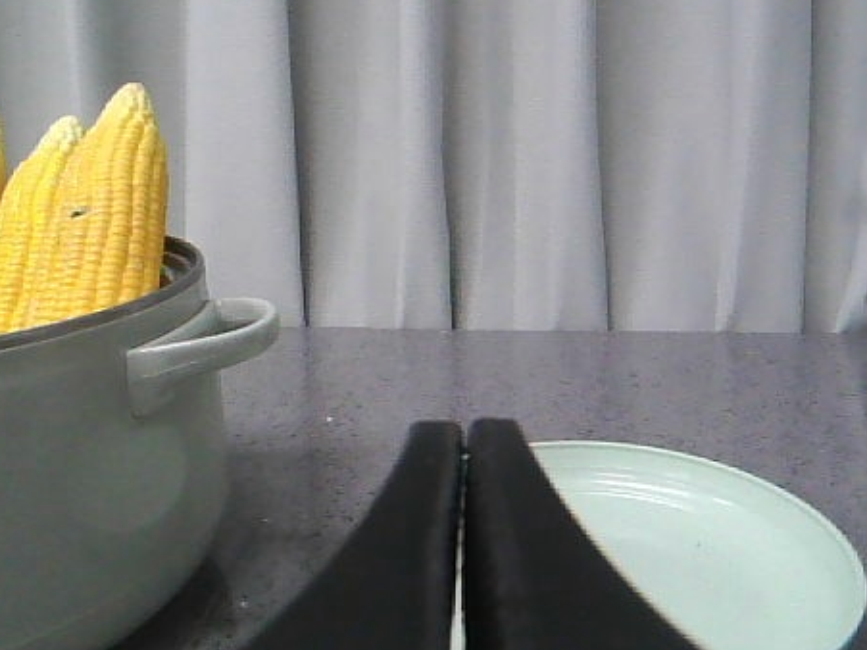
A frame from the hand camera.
- the green plate seen at 737,562 distance from fingertips: 307 mm
- the corn seen at 14,235 distance (gripper tips): 358 mm
